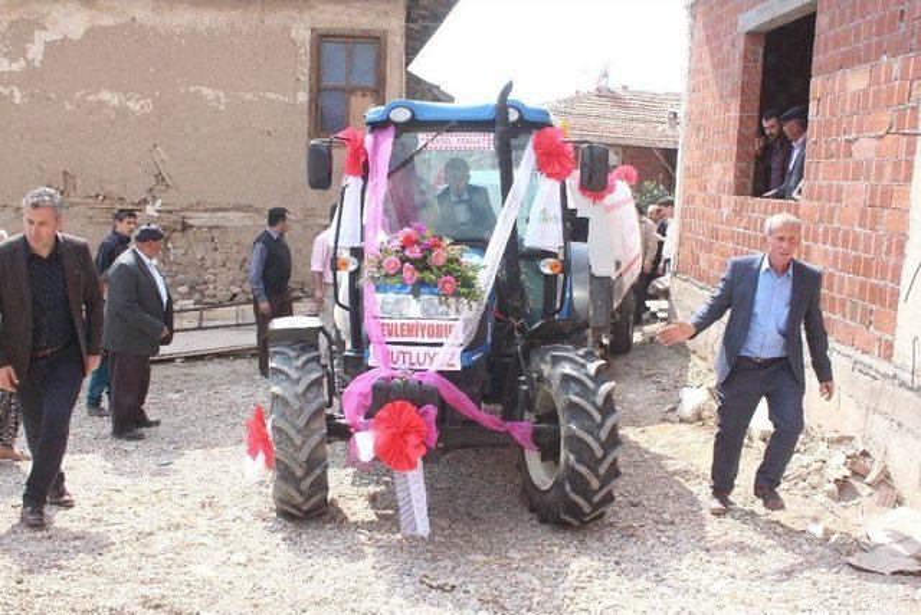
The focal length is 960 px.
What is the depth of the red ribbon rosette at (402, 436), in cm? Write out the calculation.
Endpoints: (401, 399), (401, 472)
Real size ≈ 37.3 cm
Size in the image = 472 − 399 = 73 px
Depth = focal length × real size ÷ size in the image = 960 × 37.3 ÷ 73 = 490.5 cm
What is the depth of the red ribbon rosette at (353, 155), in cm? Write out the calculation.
Endpoints: (348, 126), (361, 177)
Real size ≈ 32.1 cm
Size in the image = √((361 − 348)² + (177 − 126)²) = 53 px
Depth = focal length × real size ÷ size in the image = 960 × 32.1 ÷ 53 = 581.4 cm
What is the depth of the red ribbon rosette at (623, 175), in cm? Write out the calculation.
Endpoints: (609, 175), (638, 175)
Real size ≈ 29.9 cm
Size in the image = 638 − 609 = 29 px
Depth = focal length × real size ÷ size in the image = 960 × 29.9 ÷ 29 = 989.8 cm
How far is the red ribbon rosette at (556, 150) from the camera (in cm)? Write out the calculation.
Endpoints: (555, 126), (555, 181)
Real size ≈ 32.4 cm
Size in the image = 181 − 126 = 55 px
Depth = focal length × real size ÷ size in the image = 960 × 32.4 ÷ 55 = 565.5 cm
